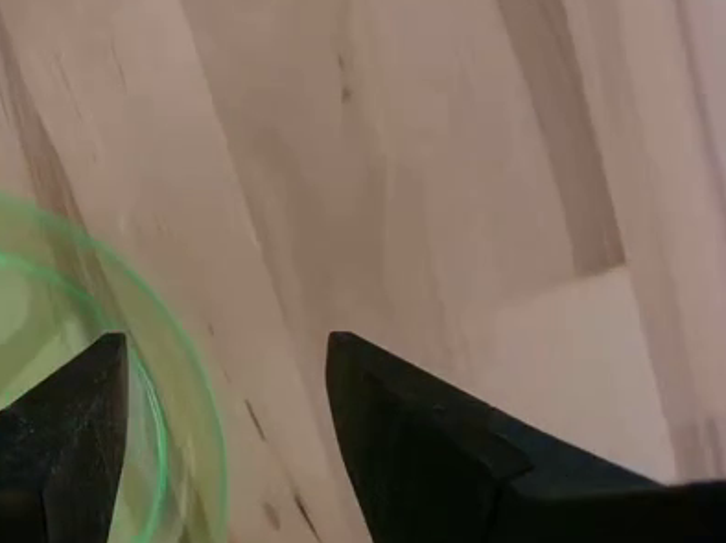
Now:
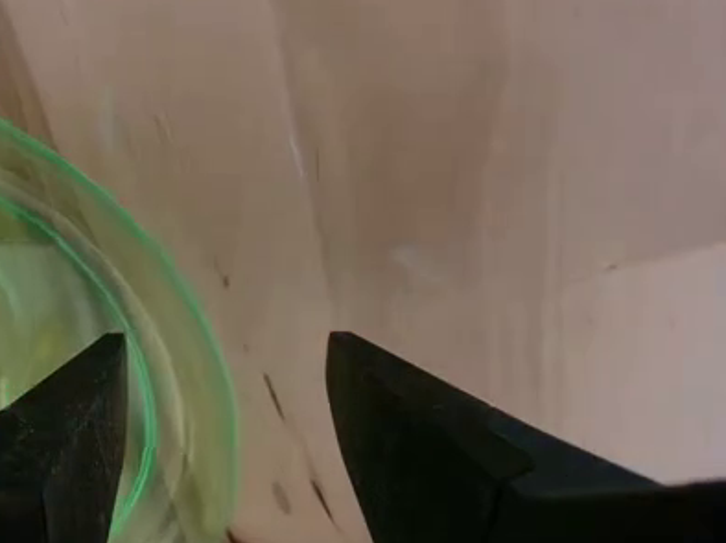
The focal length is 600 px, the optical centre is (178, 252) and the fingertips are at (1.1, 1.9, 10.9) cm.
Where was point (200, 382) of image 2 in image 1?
[198, 412]
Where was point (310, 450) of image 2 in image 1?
[292, 469]
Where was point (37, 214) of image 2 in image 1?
[85, 290]
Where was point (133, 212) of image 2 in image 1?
[147, 283]
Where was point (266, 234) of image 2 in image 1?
[239, 293]
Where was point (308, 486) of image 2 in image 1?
[293, 503]
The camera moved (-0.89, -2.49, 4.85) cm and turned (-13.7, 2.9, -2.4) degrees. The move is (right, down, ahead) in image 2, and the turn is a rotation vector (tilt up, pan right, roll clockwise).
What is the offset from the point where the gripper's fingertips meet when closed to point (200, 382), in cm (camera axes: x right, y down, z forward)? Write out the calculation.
Same point in image 1: (198, 412)
Lens distortion: small
Without the rotation = (198, 412) rotated by (13.7, -2.9, 2.4) degrees = (164, 265)
Shift in y = 265 - 382 = -117 px
Pixels from centre = 265 - 252 = 13 px
Depth = (focal length * move down - pixels from centre * move ahead) / shift = (600 * (-2.49) - 13 * 4.85) / (-117) = (-1494 - 63.05) / (-117) = -1557.05 / (-117) = 13.3 cm
Right of the camera = (x - centre x) * depth / focal length = (200 - 178) * 13.3 / 600 = 0.5 cm
Down from the camera = (y - centre y) * depth / focal length = (382 - 252) * 13.3 / 600 = 2.9 cm
From the fingertips = (right, down, depth) - fingertips = (0.5, 2.9, 13.3) - (1.1, 1.9, 10.9) = (-0.6, 1.0, 2.4) cm
Would the fingertips close on that exact spot? no
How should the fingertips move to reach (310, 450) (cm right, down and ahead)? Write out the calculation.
Same point in image 1: (292, 469)
Lens distortion: small
Without the rotation = (292, 469) rotated by (13.7, -2.9, 2.4) degrees = (250, 320)
Shift in y = 320 - 450 = -130 px
Pixels from centre = 320 - 252 = 68 px
Depth = (focal length * move down - pixels from centre * move ahead) / shift = (600 * (-2.49) - 68 * 4.85) / (-130) = (-1494 - 329.8) / (-130) = -1823.8 / (-130) = 14.0 cm
Right of the camera = (x - centre x) * depth / focal length = (310 - 178) * 14.0 / 600 = 3.1 cm
Down from the camera = (y - centre y) * depth / focal length = (450 - 252) * 14.0 / 600 = 4.6 cm
From the fingertips = (right, down, depth) - fingertips = (3.1, 4.6, 14.0) - (1.1, 1.9, 10.9) = (2.0, 2.7, 3.1) cm
Would the fingertips close on that exact spot? no
